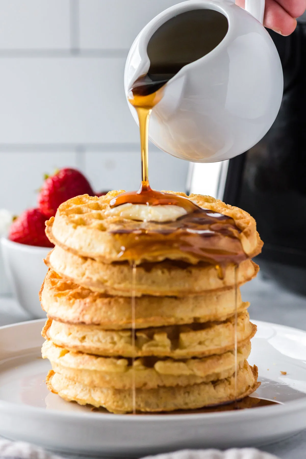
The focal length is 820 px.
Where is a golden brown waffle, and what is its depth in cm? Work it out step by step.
Position in the image: (106, 245)
Edges: (46, 229), (257, 232)
Size in the image = √((257 - 46)² + (232 - 229)²) = 211 px
Actual size ≈ 8.8 cm
Distance = focal length × actual size / size in the image = 820 × 8.8 / 211 = 34.2 cm
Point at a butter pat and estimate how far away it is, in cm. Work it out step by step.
Position in the image: (148, 212)
Edges: (106, 211), (186, 213)
Size in the image = √((186 - 106)² + (213 - 211)²) = 80 px
Actual size ≈ 3.3 cm
Distance = focal length × actual size / size in the image = 820 × 3.3 / 80 = 33.8 cm
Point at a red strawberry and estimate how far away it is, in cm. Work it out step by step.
Position in the image: (62, 190)
Edges: (38, 205), (83, 176)
Size in the image = √((83 - 38)² + (205 - 176)²) = 54 px
Actual size ≈ 3.6 cm
Distance = focal length × actual size / size in the image = 820 × 3.6 / 54 = 54.7 cm
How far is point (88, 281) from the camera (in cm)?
32.8
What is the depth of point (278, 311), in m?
0.519
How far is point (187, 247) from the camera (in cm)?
31.4
